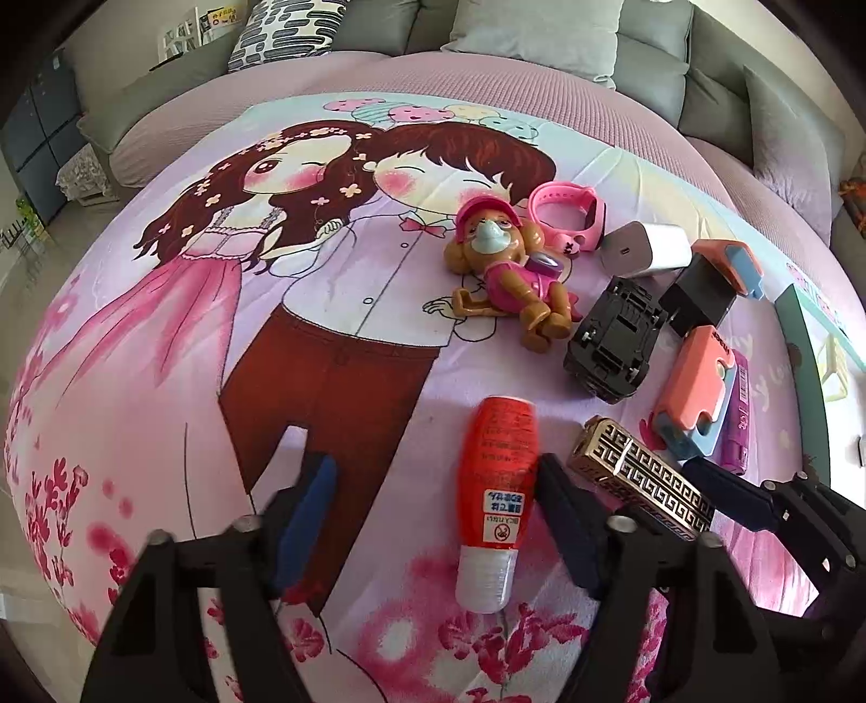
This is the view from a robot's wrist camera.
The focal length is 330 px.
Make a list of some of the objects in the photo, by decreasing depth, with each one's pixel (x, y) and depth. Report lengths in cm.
pink wristwatch: [591, 208]; 17.7 cm
white power adapter: [636, 249]; 14.4 cm
black box: [701, 295]; 13.9 cm
black toy car: [609, 352]; 11.5 cm
orange and blue toy: [690, 412]; 11.2 cm
gold patterned lighter: [607, 454]; 10.8 cm
red glue bottle: [497, 470]; 10.1 cm

